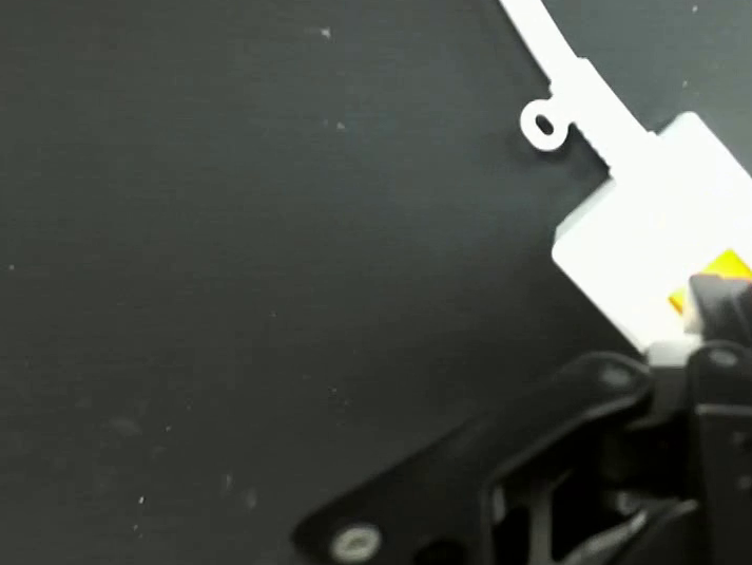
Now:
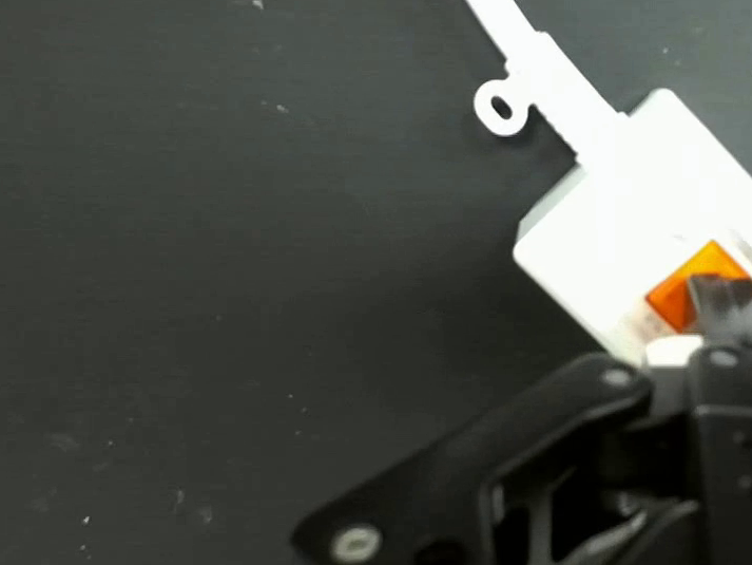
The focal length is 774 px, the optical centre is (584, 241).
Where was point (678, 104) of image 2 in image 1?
[702, 125]
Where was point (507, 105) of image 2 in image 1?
[550, 122]
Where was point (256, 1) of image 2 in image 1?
[325, 31]
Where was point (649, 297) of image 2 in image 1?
[672, 299]
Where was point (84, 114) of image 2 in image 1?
[166, 126]
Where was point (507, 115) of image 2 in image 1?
[549, 132]
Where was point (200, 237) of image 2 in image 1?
[262, 239]
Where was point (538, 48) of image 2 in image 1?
[579, 72]
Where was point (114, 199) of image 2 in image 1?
[187, 203]
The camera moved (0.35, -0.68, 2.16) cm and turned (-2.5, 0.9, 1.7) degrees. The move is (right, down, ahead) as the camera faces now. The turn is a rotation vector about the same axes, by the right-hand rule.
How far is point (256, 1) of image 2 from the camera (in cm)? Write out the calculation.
Same point in image 1: (325, 31)
Lens distortion: small
Without the rotation = (325, 31) rotated by (2.5, -0.9, -1.7) degrees = (301, 1)
Disparity in x = 301 - 256 = 45 px
Pixels from centre = 301 - 584 = -283 px
Depth = (focal length * move right - pixels from centre * move ahead) / disparity = (774 * 0.35 - (-283) * 2.16) / 45 = (270.9 - (-611.28)) / 45 = 882.18 / 45 = 19.6 cm
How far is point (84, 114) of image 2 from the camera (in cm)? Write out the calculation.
Same point in image 1: (166, 126)
Lens distortion: small
Without the rotation = (166, 126) rotated by (2.5, -0.9, -1.7) degrees = (143, 103)
Disparity in x = 143 - 84 = 59 px
Pixels from centre = 143 - 584 = -441 px
Depth = (focal length * move right - pixels from centre * move ahead) / disparity = (774 * 0.35 - (-441) * 2.16) / 59 = (270.9 - (-952.56)) / 59 = 1223.46 / 59 = 20.7 cm
